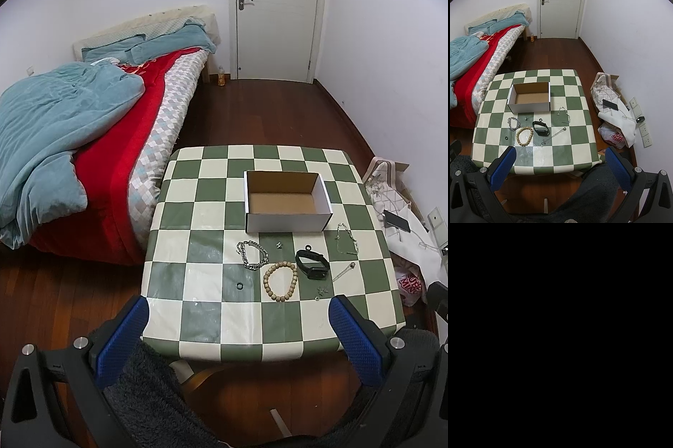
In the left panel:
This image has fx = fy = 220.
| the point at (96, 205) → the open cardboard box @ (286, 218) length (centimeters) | 49 |
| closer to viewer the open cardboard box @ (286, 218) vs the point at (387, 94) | open cardboard box @ (286, 218) |
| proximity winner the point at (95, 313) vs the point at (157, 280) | point at (157, 280) |
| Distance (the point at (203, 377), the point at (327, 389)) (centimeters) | 54 |
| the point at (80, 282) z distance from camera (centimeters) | 87 |
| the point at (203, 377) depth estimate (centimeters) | 40 |
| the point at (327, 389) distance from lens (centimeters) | 58 |
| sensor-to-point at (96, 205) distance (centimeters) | 53 |
